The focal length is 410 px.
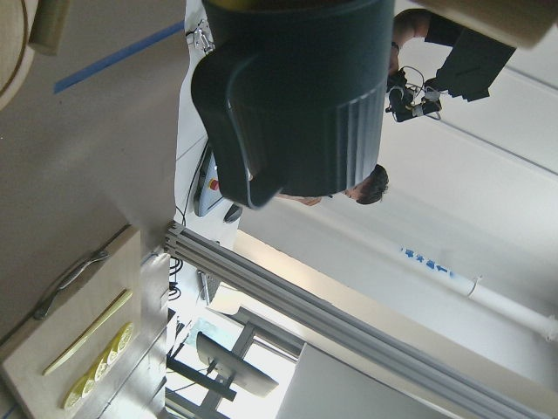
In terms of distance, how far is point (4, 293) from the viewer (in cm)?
40.8

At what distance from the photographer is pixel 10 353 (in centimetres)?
44.1

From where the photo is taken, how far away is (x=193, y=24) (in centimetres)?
68.8

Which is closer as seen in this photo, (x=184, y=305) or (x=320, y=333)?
(x=320, y=333)

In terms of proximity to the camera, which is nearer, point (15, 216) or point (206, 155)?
point (15, 216)

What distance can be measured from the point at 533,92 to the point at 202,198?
1.90m

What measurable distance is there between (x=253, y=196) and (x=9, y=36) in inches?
8.67

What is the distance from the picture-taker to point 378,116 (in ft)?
0.65

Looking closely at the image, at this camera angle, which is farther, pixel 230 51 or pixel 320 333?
pixel 320 333

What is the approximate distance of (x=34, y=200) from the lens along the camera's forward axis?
38.5cm

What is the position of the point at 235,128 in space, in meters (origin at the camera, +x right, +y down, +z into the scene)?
(-0.017, -0.032, 0.154)

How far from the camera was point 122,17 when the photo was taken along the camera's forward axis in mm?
377

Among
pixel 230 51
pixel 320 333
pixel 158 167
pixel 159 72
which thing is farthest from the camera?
pixel 320 333

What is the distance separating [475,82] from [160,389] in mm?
1329

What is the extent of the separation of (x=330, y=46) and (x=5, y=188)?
31.8cm

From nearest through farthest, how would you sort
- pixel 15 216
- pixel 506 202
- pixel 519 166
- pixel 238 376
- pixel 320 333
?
pixel 15 216
pixel 320 333
pixel 238 376
pixel 519 166
pixel 506 202

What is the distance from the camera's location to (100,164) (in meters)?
0.46

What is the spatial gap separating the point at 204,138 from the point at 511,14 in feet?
2.95

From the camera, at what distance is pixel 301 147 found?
193 mm

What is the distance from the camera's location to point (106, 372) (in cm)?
75.9

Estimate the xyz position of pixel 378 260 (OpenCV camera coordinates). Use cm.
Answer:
(70.0, 34.3, 285.9)

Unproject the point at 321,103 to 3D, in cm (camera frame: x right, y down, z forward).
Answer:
(1.8, -4.7, 17.5)

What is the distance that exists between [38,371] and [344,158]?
1.694 feet
